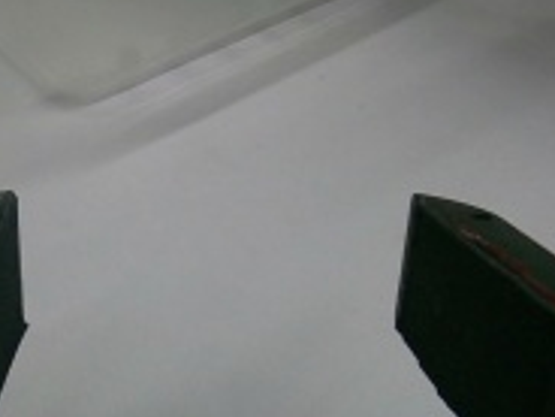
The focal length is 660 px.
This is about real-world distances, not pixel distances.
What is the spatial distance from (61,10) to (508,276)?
17.8 centimetres

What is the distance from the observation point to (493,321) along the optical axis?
86 millimetres

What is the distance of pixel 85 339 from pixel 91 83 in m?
0.108

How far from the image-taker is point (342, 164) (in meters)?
0.249

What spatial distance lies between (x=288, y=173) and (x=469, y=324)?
15.4 centimetres

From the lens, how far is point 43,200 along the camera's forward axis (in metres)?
0.212

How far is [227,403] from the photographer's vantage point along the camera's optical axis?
175 millimetres

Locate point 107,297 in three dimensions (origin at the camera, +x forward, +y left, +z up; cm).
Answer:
(19.1, 5.1, -2.7)

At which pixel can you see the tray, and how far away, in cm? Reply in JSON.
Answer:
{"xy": [113, 7], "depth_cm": 22.2}

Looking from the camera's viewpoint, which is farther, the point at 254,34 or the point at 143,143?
the point at 254,34

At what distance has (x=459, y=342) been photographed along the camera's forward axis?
3.65 inches

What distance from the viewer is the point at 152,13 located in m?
0.239

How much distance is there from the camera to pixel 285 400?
179 millimetres

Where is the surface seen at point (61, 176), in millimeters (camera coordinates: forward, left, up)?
(221, 75, 11)

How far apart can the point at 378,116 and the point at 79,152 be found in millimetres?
119

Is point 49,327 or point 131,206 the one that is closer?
point 49,327

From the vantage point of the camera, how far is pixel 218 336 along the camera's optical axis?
0.618ft

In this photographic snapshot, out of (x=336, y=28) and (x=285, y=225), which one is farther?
(x=336, y=28)
